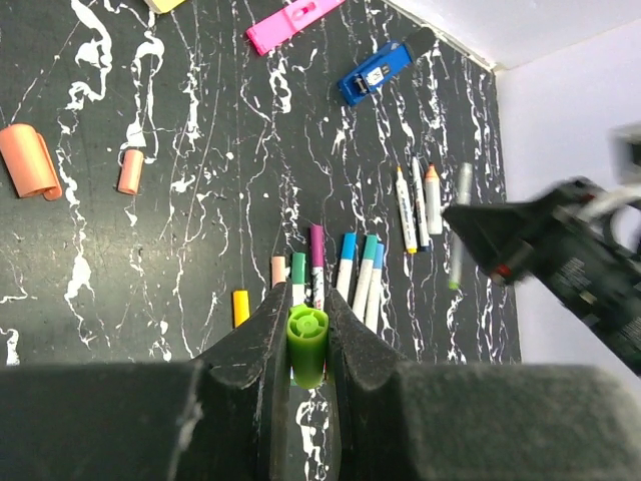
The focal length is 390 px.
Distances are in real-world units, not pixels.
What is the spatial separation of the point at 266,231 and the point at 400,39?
370 millimetres

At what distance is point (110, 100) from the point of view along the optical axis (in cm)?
28.1

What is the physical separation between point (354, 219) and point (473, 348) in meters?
0.32

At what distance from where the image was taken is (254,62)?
372 mm

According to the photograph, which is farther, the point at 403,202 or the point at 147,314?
the point at 403,202

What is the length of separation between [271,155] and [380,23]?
0.28m

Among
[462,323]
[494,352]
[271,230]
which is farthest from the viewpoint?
[494,352]

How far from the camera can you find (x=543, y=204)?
0.30m

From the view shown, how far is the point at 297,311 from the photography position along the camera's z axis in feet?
0.38

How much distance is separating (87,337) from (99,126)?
145mm

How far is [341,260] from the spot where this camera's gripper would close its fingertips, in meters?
0.27

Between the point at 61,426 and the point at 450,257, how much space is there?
595 millimetres

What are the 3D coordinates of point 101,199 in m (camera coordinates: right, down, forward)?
(-0.147, -0.030, 0.271)

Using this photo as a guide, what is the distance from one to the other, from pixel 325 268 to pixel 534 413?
377mm

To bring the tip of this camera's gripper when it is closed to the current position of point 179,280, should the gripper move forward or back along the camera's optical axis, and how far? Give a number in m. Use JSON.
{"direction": "forward", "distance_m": 0.154}

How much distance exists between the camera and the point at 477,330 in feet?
2.03

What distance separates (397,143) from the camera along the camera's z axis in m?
0.52

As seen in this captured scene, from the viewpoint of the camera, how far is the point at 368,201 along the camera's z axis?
46.5 centimetres

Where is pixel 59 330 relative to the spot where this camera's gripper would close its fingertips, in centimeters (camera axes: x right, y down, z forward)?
(-15.9, 3.6, 9.7)

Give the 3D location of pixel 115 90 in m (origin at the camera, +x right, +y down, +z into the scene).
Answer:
(-0.144, -0.111, 0.283)

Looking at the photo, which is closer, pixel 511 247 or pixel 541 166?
pixel 511 247

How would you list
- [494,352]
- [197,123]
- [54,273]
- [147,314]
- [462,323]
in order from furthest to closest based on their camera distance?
[494,352], [462,323], [197,123], [147,314], [54,273]

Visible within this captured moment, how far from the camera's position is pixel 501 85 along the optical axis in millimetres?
790

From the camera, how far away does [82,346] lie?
255 millimetres

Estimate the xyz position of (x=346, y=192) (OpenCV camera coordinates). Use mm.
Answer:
(36, -56, 441)

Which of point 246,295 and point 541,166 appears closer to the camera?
point 246,295

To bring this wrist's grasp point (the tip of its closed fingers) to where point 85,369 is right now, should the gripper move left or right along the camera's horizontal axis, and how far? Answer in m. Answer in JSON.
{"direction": "left", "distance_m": 0.018}
